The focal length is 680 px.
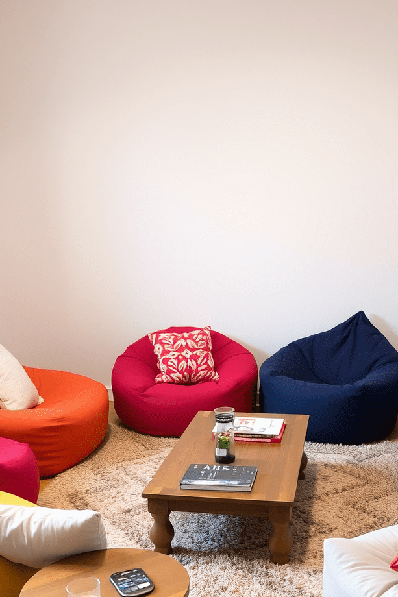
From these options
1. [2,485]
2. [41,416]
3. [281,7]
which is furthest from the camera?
[281,7]

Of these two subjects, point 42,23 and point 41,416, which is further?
point 42,23

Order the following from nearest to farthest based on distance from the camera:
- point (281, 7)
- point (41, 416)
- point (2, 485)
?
1. point (2, 485)
2. point (41, 416)
3. point (281, 7)

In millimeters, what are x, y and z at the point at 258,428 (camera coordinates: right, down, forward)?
(314, 693, 3549)

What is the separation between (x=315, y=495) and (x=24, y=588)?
6.19 feet

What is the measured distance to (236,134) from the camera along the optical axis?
16.3 ft

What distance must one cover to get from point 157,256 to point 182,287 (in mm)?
298

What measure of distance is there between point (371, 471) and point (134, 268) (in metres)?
2.40

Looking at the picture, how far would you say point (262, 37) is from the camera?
480 cm

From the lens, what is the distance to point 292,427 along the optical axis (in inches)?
145

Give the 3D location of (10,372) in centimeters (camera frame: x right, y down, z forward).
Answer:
(-118, 47, 431)

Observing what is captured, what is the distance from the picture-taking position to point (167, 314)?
5.25 metres

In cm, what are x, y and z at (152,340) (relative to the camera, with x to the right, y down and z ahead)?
(-34, 31, 501)

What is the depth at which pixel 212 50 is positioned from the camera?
490cm

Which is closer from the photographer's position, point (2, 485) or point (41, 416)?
point (2, 485)

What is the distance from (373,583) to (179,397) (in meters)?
2.48

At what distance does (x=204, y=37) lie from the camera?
4899 mm

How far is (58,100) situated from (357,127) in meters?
2.19

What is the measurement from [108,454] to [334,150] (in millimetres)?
2593

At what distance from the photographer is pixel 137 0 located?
4.96 m

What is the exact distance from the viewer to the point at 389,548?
2354 mm

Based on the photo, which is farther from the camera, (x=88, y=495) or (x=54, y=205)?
(x=54, y=205)

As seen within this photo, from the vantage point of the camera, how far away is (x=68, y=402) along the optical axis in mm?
4322
